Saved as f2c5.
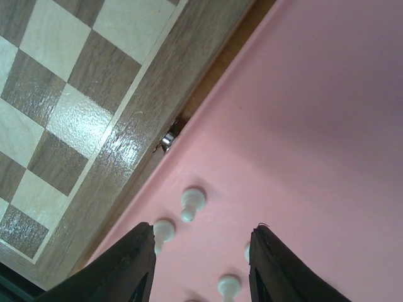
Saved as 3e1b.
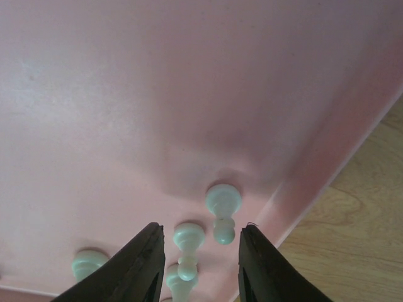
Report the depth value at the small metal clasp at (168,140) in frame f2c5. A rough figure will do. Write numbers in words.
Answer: Fourteen centimetres.
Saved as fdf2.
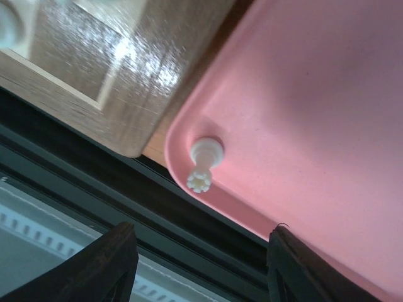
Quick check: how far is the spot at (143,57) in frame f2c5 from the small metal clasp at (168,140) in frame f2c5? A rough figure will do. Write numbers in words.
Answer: Four centimetres.
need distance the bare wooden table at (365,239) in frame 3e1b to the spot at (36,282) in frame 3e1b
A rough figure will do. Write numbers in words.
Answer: Twenty centimetres.
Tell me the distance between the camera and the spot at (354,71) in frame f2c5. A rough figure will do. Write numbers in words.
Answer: Twelve centimetres.
